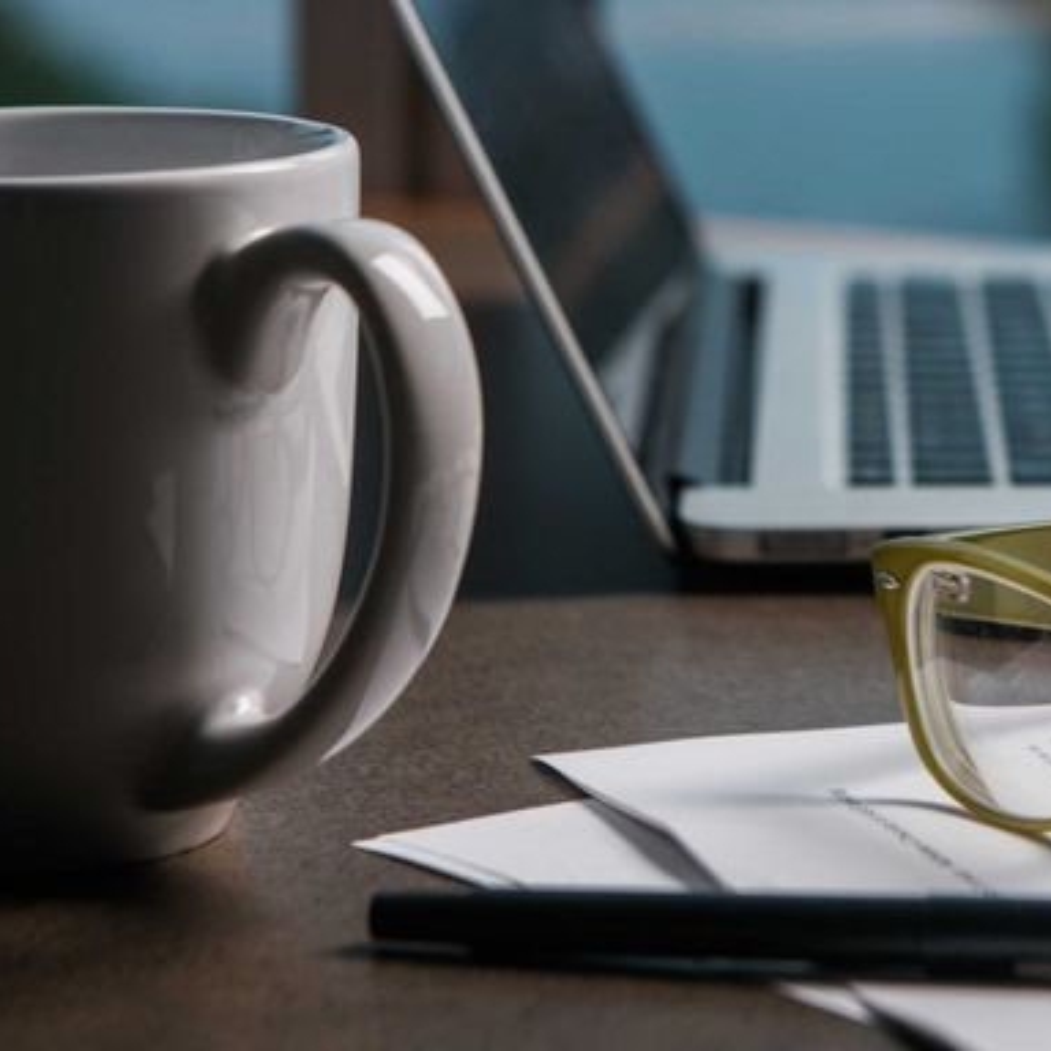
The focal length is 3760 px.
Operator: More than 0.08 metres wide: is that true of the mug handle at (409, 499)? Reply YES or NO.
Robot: NO
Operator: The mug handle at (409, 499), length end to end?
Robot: about 0.073 metres
